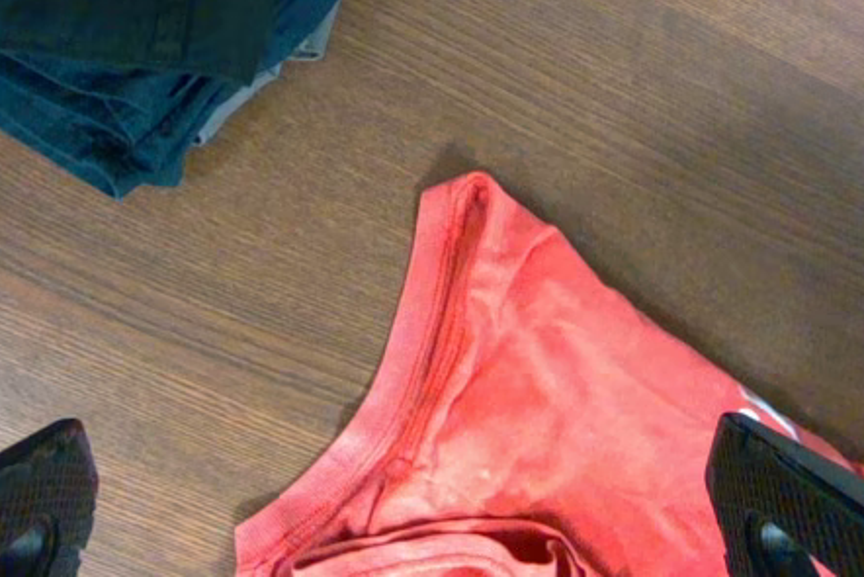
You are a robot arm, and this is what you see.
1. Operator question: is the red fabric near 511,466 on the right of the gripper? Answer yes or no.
Yes.
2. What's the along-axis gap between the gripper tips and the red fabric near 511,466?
14.9 centimetres.
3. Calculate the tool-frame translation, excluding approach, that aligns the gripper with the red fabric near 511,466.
5.0 centimetres to the right and 16.1 centimetres down.
